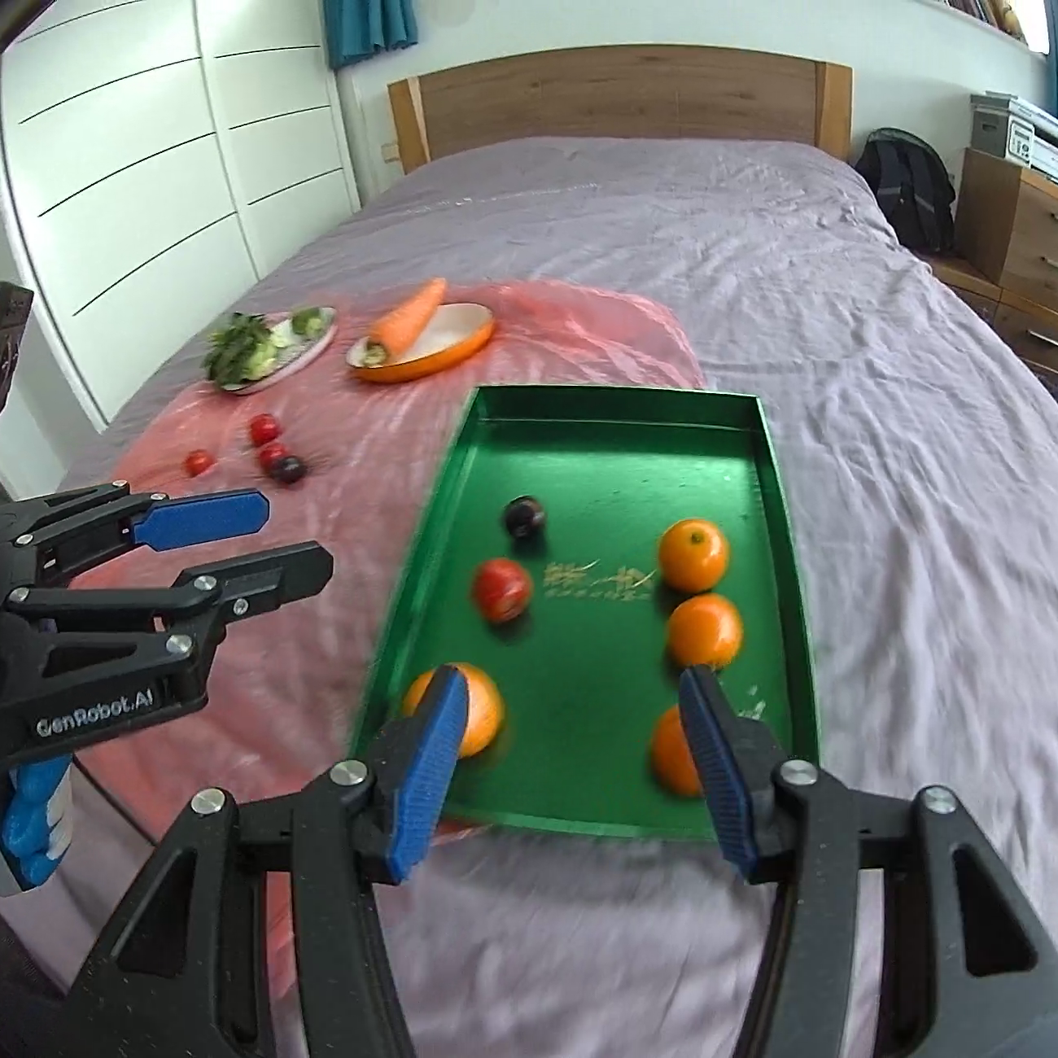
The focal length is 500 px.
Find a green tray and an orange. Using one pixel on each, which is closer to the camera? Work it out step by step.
Green tray: pixel (617, 465), depth ~ 35.5 cm
Orange: pixel (693, 548), depth ~ 26.0 cm
Compare the depths: 26.0 < 35.5
Closer: orange
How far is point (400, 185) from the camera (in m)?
1.197
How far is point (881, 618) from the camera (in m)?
0.250
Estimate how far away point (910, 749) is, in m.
0.200
